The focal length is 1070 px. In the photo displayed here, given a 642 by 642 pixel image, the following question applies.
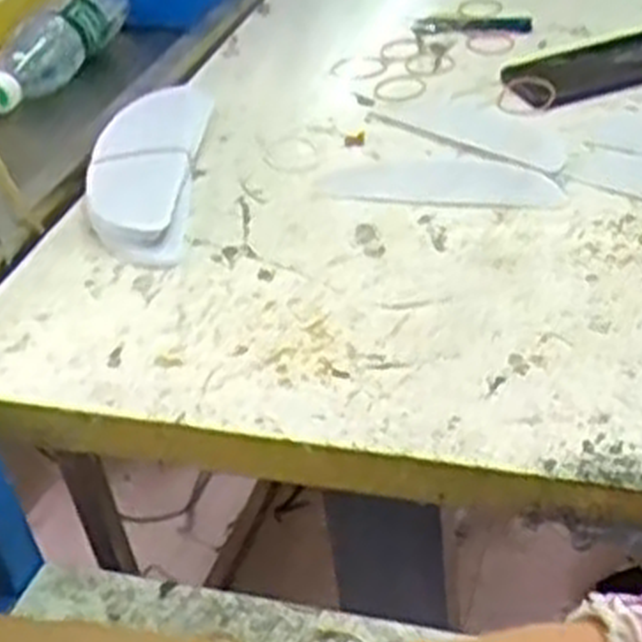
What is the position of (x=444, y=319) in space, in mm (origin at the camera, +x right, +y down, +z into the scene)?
(82, -1, 706)

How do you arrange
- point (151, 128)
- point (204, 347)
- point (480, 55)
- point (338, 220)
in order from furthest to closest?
point (480, 55) > point (151, 128) > point (338, 220) > point (204, 347)

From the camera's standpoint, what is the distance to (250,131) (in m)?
0.960

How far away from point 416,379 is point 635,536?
0.163 metres

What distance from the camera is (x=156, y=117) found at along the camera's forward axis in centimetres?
94.9

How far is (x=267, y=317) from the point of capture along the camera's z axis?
0.729 meters

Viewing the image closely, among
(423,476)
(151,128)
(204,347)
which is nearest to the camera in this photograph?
(423,476)

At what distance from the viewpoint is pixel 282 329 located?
0.717 m

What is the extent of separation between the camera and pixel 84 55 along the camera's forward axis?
1.113 m

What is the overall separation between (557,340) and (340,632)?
0.231 meters

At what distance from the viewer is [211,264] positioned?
31.25 inches

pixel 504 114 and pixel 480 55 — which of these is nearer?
pixel 504 114

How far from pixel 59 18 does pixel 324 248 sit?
46.7 cm

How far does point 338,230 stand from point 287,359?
0.531ft

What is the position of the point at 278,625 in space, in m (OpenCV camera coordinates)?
(-0.024, 0.174, 0.607)

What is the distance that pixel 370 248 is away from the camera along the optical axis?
31.31 inches

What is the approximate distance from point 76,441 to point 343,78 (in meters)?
0.500

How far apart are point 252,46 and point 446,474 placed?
0.655 m

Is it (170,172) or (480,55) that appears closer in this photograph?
(170,172)

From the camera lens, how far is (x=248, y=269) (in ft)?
2.565

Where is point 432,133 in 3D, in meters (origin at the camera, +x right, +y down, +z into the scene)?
(0.096, -0.161, 0.926)

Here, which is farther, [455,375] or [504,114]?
[504,114]

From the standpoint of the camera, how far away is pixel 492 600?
93.0 cm
